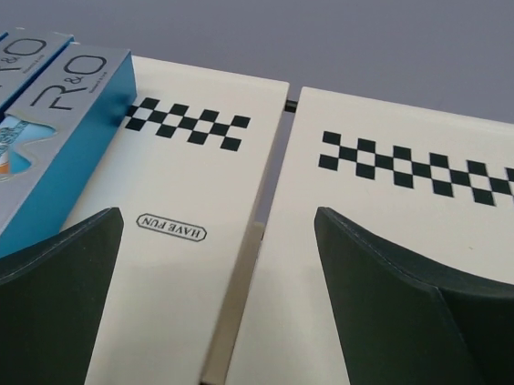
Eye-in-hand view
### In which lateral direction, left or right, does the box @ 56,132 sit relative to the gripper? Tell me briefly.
Left, as far as I can tell.

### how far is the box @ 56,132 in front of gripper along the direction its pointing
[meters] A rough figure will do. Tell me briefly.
0.06 m forward.

